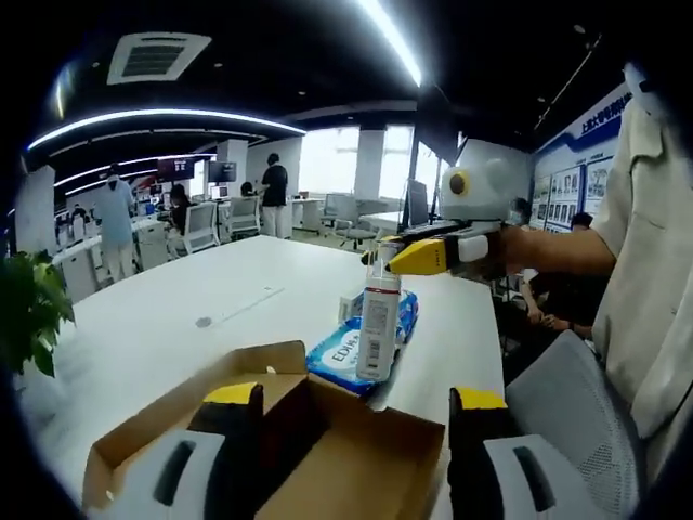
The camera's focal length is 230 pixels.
<question>Please say whether the white bottle located at (381,295) is too wide for gripper fingers that open to 4.3 centimetres.
(A) No (B) Yes</question>
<answer>(A)</answer>
<question>How far should the white bottle located at (381,295) move left/right, up/down and forward/back, in the camera's frame, to reach where the cardboard shoe box located at (369,465) is?
(A) 0.5 centimetres left / 19.9 centimetres up / 2.4 centimetres forward (B) 0.5 centimetres left / 19.9 centimetres down / 2.4 centimetres forward</question>
<answer>(B)</answer>
